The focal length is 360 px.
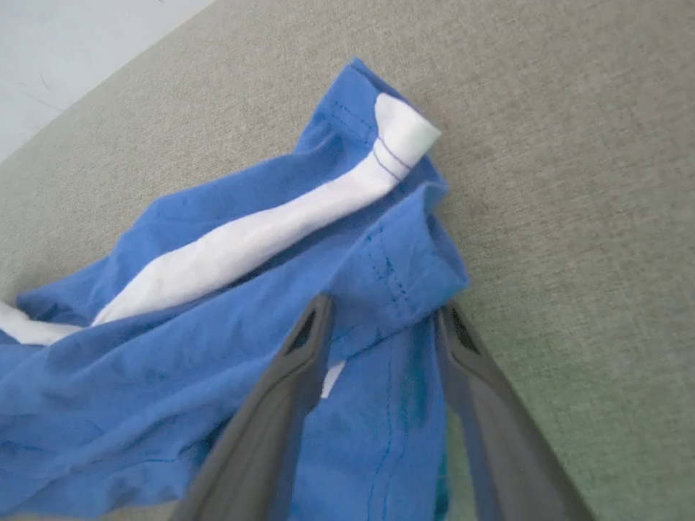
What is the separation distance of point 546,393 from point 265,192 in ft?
0.389

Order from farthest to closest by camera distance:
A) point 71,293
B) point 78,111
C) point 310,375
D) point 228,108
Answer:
1. point 78,111
2. point 228,108
3. point 71,293
4. point 310,375

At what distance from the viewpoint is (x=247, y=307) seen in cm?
12.1

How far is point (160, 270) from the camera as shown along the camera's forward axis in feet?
0.456

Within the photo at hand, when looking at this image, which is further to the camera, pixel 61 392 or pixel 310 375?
pixel 61 392

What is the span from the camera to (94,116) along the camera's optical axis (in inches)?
12.54

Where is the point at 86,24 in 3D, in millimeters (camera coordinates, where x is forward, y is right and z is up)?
(461, -326, 296)

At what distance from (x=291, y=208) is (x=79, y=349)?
9.6 centimetres

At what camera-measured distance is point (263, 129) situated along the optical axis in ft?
0.609

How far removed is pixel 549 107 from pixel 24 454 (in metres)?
0.252

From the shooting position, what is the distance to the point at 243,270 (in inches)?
5.22

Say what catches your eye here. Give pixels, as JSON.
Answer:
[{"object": "leg hem", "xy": [392, 268]}]

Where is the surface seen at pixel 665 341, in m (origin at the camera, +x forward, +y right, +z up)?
(0.086, 0.085, -0.022)

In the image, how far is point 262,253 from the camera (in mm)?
130

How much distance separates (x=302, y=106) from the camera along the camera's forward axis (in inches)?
7.02

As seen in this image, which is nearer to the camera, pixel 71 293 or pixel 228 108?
pixel 71 293

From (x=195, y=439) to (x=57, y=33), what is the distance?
583 millimetres

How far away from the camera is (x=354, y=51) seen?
0.177 metres
